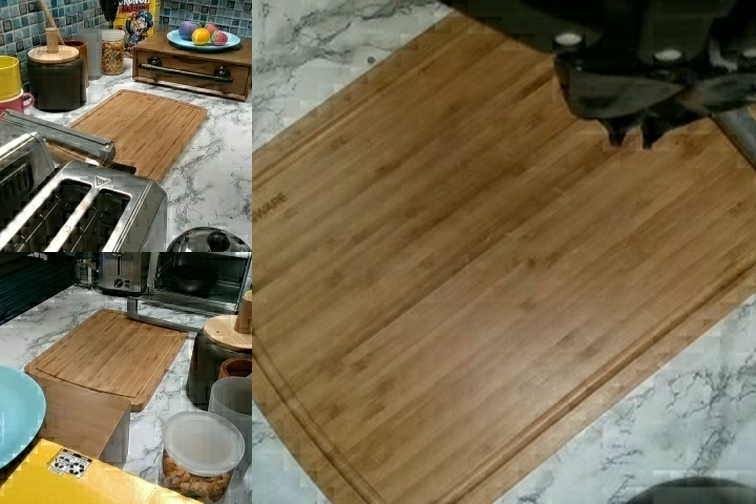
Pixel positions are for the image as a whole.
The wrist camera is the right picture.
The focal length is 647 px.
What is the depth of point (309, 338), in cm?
44.4
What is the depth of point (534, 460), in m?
0.437
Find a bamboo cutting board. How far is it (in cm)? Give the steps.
Pixel: (486, 273)
Edge pixels: (263, 413), (602, 141)
Size in pixels = √((602 − 263)² + (413 − 141)²) = 435 px
Real size ≈ 29.9 cm
Depth = focal length × real size ÷ size in pixels = 647 × 29.9 ÷ 435 = 44.5 cm
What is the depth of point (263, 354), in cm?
44.3
